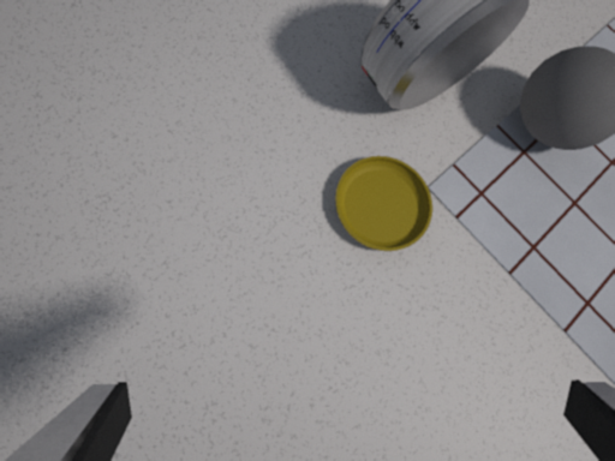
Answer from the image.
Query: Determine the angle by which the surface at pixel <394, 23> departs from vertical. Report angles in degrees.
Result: Around 30 deg.
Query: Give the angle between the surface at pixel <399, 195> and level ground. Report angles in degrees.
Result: Around 0 deg.
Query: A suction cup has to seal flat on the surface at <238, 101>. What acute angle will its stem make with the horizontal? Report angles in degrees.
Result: Around 90 deg.
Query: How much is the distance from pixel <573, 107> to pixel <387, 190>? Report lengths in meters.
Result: Around 0.104m.
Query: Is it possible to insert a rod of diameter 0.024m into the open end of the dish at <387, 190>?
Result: Yes.
